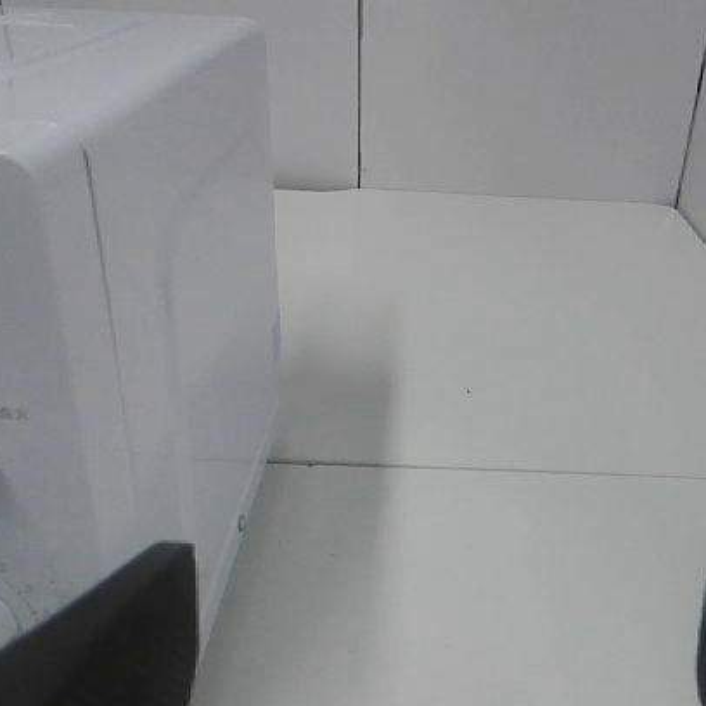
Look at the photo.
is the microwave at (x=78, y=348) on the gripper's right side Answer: Nope.
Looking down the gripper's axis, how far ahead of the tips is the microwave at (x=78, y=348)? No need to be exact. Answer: 115 mm.
